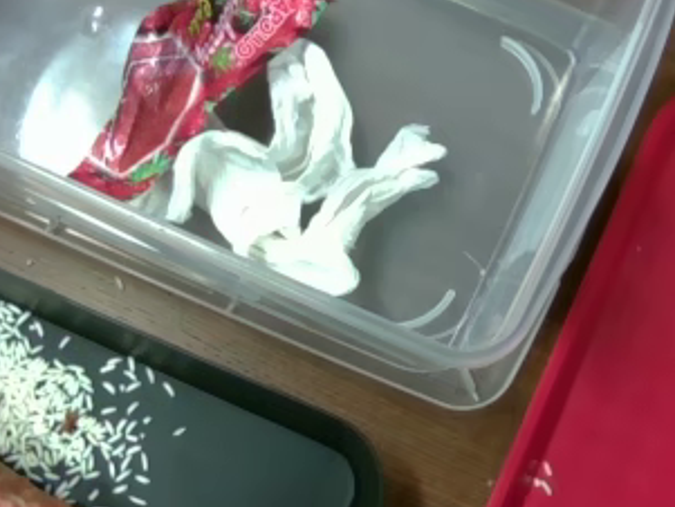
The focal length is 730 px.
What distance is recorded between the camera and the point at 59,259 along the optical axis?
0.312 meters

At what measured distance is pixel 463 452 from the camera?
285 millimetres

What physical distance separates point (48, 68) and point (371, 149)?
150 millimetres

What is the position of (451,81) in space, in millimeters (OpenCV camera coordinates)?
(51, -76, 328)

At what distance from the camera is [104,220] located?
0.289 metres

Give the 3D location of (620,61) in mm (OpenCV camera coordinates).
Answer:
(92, -62, 236)

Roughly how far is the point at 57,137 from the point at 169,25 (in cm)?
7.5

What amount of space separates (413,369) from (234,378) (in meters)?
0.071

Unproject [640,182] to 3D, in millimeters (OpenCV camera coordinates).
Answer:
(130, -30, 307)

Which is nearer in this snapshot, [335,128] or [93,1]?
[335,128]

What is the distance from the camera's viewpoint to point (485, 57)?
0.330 metres

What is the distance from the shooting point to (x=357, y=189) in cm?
29.2

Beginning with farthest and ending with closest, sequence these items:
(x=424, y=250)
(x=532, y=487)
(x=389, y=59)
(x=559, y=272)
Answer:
(x=389, y=59)
(x=424, y=250)
(x=532, y=487)
(x=559, y=272)

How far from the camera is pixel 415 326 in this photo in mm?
295

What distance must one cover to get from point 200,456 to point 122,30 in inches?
7.66

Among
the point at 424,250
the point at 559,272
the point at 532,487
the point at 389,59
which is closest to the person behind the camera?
the point at 559,272

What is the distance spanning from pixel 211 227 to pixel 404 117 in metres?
0.097

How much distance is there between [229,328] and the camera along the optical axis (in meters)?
0.301

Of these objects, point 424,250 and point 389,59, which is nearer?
point 424,250

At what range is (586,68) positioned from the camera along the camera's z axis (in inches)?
12.62

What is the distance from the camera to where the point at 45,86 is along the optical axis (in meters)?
0.337

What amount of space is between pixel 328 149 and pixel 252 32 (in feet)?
0.192

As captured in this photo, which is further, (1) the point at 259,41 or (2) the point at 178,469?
(1) the point at 259,41
